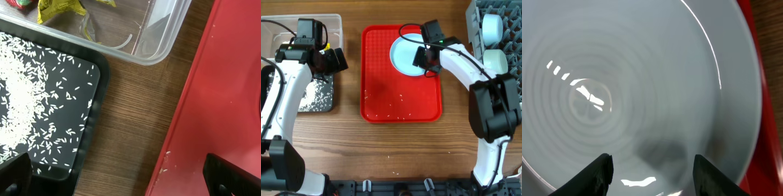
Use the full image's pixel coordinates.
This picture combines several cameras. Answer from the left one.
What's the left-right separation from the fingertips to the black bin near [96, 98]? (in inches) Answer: Left: 1.1 in.
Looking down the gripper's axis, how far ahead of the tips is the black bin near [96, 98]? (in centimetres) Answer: 13.7 cm.
